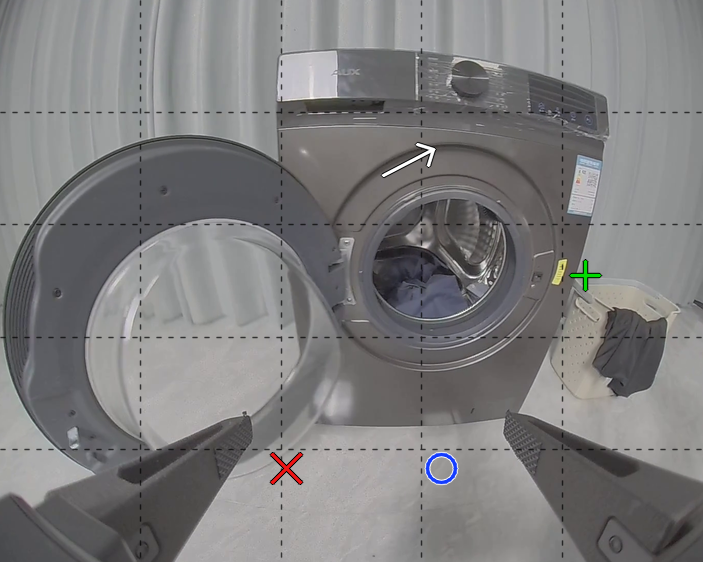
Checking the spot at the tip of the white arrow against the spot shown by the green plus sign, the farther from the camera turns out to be the spot shown by the green plus sign.
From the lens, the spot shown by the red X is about fifty-seven centimetres away.
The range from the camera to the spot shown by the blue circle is fifty-five centimetres.
